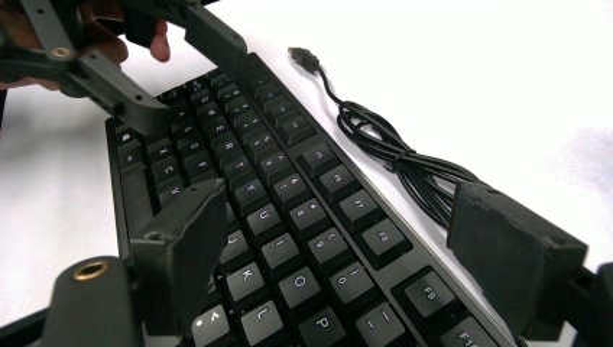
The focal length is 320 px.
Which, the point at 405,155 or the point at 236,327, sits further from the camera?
the point at 405,155

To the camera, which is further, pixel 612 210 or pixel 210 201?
pixel 612 210

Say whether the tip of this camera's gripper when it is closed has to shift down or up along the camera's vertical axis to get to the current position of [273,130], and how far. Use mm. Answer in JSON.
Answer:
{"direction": "up", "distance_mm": 33}

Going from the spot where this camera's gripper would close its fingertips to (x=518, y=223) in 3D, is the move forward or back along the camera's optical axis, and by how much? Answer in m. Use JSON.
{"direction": "back", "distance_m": 0.044}

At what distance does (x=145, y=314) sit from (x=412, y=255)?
0.334 feet

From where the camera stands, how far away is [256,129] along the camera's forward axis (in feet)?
0.64

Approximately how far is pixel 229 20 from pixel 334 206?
0.937 feet

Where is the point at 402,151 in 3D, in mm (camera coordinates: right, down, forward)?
(53, -12, 174)

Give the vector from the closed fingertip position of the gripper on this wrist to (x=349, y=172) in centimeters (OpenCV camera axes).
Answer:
(1.3, -0.7, 4.6)

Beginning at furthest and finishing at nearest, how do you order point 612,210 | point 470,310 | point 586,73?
point 586,73
point 612,210
point 470,310

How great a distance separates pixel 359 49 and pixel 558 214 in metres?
0.19

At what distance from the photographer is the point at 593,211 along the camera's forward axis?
14.8 centimetres

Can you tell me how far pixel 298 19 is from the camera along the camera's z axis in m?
0.32

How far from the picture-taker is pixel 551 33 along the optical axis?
0.786ft

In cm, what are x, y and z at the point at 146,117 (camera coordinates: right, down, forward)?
(-7.5, -2.6, 14.8)

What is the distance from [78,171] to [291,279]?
0.628ft

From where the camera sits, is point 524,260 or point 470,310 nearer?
point 524,260

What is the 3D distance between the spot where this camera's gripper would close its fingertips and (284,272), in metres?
0.05

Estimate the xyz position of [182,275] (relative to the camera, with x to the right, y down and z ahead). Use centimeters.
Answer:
(-2.6, 2.1, 6.5)

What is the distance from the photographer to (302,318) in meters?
0.12

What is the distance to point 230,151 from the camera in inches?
7.32

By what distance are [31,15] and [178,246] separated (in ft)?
0.50

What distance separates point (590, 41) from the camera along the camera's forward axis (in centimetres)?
22.7

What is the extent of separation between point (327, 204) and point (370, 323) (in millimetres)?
58

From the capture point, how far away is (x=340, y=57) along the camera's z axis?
0.27m

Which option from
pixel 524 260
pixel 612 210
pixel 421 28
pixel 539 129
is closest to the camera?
pixel 524 260

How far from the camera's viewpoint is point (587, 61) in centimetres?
21.4
